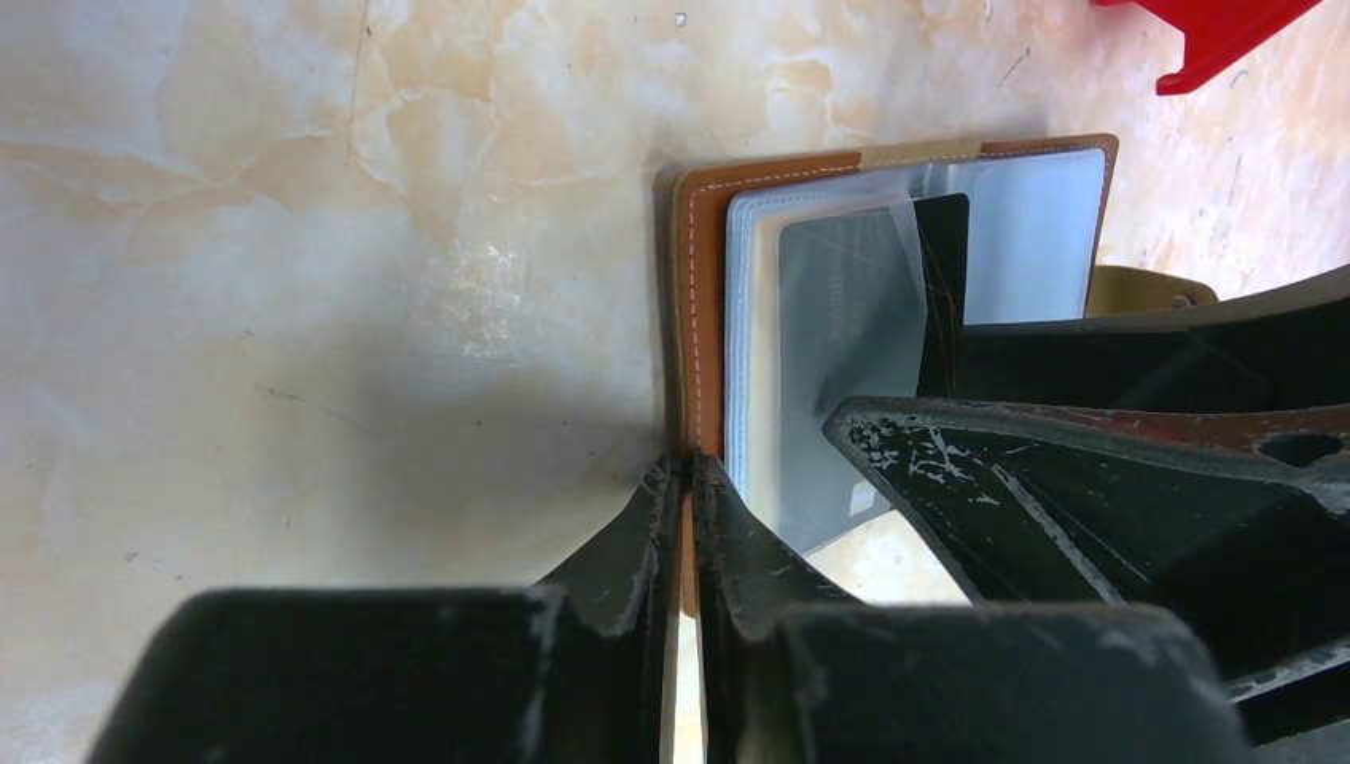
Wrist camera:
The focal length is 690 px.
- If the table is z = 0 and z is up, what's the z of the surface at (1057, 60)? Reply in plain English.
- It's 0.0 inches up.
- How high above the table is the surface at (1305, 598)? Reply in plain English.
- Its height is 3.9 inches.
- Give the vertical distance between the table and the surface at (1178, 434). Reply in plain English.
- It's 3.1 inches up.
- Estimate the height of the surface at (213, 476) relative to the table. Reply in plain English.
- Its height is 0.0 inches.
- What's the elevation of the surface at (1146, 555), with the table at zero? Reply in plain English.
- It's 3.1 inches up.
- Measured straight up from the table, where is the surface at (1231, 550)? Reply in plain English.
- Its height is 3.5 inches.
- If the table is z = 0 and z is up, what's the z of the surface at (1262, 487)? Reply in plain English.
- It's 3.6 inches up.
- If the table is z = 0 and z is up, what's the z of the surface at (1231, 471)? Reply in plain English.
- It's 3.5 inches up.
